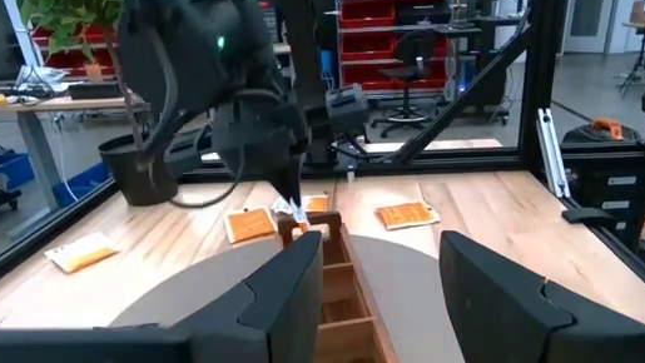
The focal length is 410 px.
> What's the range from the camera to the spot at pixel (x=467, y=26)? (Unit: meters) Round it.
3.43 meters.
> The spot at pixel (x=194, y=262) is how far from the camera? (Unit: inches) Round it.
20 inches.
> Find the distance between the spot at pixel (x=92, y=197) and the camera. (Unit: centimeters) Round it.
67 centimeters.
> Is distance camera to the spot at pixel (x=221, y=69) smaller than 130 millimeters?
No.
